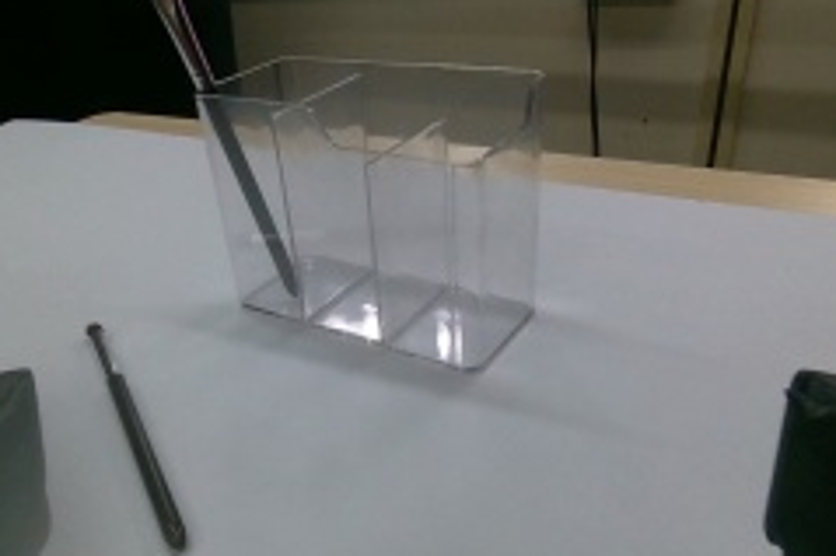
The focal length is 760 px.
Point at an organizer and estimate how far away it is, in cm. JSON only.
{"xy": [372, 155], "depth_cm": 26.7}
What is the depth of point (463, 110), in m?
0.299
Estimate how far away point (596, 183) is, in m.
0.487
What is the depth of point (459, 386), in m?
0.289
